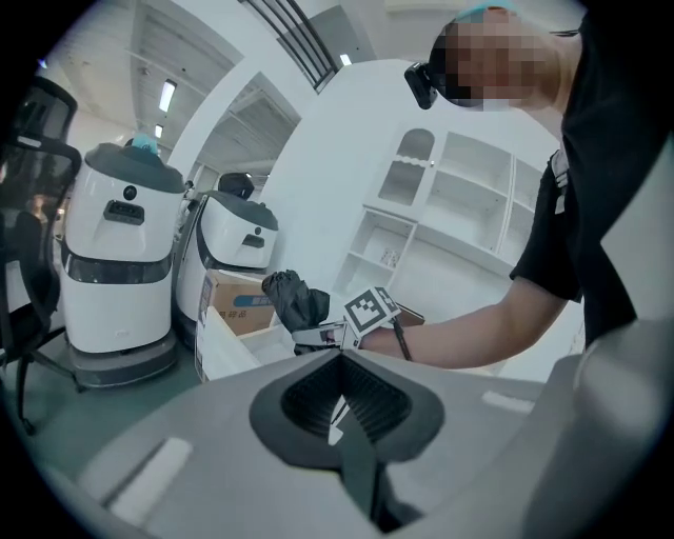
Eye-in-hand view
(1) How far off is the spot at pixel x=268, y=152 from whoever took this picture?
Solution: The depth is 286.7 centimetres.
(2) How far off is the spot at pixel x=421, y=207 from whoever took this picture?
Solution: The depth is 66.5 centimetres.
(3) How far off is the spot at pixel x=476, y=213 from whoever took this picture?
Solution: The depth is 74.6 centimetres.
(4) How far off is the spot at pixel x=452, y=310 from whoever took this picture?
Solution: The depth is 78.2 centimetres.
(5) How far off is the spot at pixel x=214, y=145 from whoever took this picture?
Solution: The depth is 292.2 centimetres.
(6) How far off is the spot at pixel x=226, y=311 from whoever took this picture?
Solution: The depth is 63.9 centimetres.
